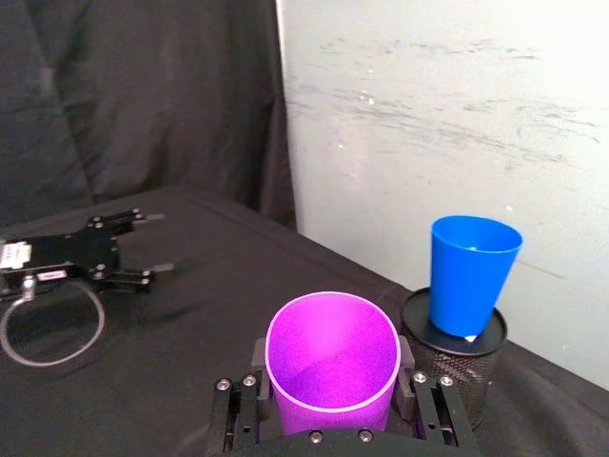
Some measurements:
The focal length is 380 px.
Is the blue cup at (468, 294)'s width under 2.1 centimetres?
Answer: nope
